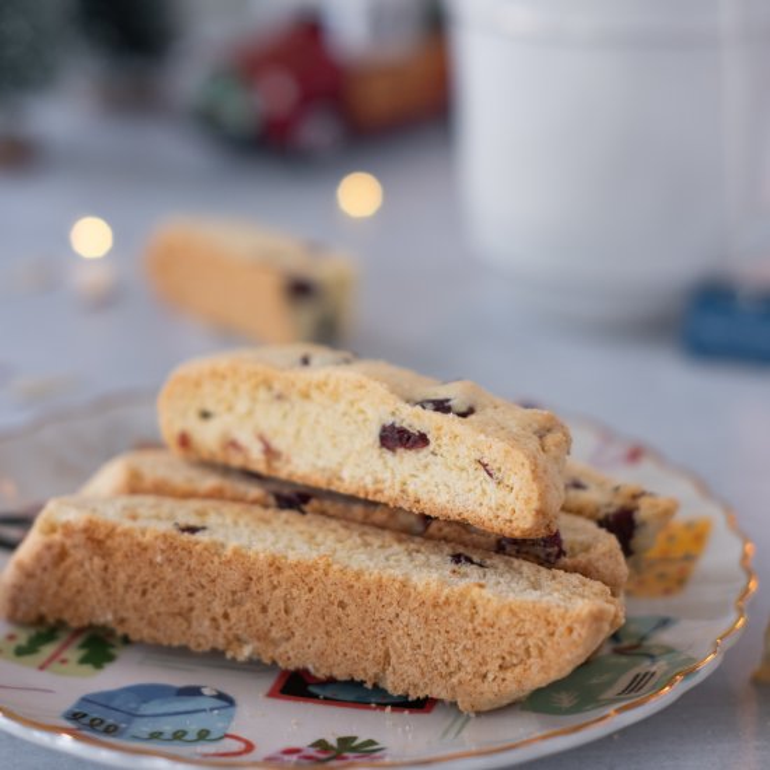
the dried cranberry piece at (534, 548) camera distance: 38.0cm
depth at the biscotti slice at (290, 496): 40.3cm
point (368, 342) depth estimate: 59.4cm
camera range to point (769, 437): 51.9cm
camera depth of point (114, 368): 57.4cm
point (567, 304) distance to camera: 58.3cm
